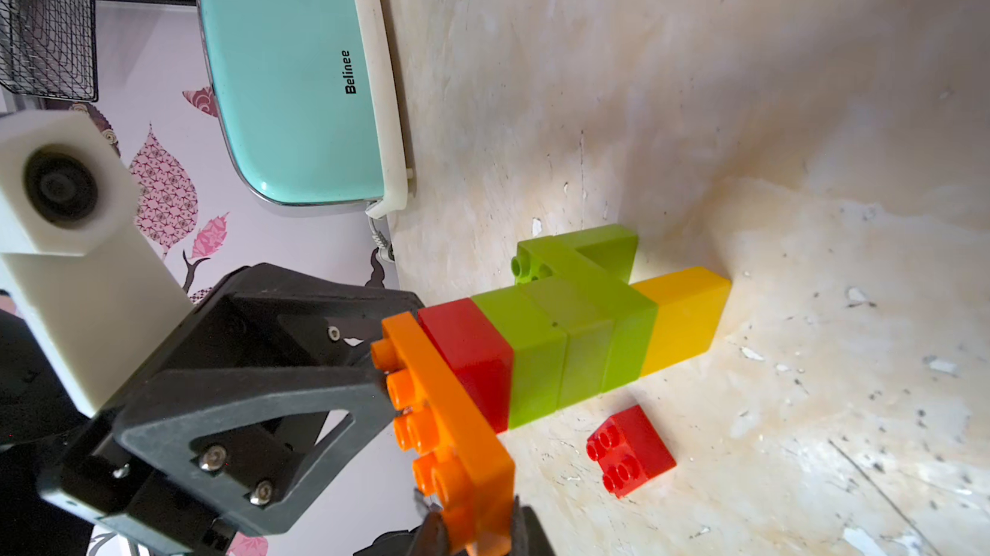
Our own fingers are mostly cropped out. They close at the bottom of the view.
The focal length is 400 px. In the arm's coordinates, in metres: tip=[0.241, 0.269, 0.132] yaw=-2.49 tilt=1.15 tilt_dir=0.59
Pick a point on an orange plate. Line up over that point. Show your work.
Orange plate: pixel (466, 468)
Spot straight below the gripper: (798, 400)
Gap right in the image ≈ -0.001 m
Gap up in the image ≈ 0.018 m (measured in the arm's xy plane; from this camera angle, the point appears below the landing spot)
Image right, in the arm's axes = (cos(yaw), sin(yaw)) = (cos(-2.49), sin(-2.49)) = (-0.795, -0.606)
Image up, in the arm's axes = (-sin(yaw), cos(yaw)) = (0.606, -0.795)
Move = gap right × image right + gap up × image up = -0.001 × (-0.795, -0.606) + 0.018 × (0.606, -0.795) = (0.012, -0.014) m
Goal = tip + move = (0.241, 0.269) + (0.012, -0.014) = (0.253, 0.255) m
Length of the move = √(0.012² + (-0.014)²) = 0.018 m
Lined up already (within 0.02 m)? 0.018 < 0.02, so yes
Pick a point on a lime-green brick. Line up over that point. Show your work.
Lime-green brick: pixel (538, 341)
Spot straight below the gripper: (798, 400)
Gap right in the image ≈ -0.032 m
Gap up in the image ≈ 0.024 m
Image right, in the arm's axes = (cos(yaw), sin(yaw)) = (cos(-2.49), sin(-2.49)) = (-0.795, -0.606)
Image up, in the arm's axes = (-sin(yaw), cos(yaw)) = (0.606, -0.795)
Move = gap right × image right + gap up × image up = -0.032 × (-0.795, -0.606) + 0.024 × (0.606, -0.795) = (0.040, 0.000) m
Goal = tip + move = (0.241, 0.269) + (0.040, 0.000) = (0.281, 0.269) m
Length of the move = √(0.040² + 0.000²) = 0.040 m
Lined up already (within 0.02 m)? 0.040 ≥ 0.02, so no
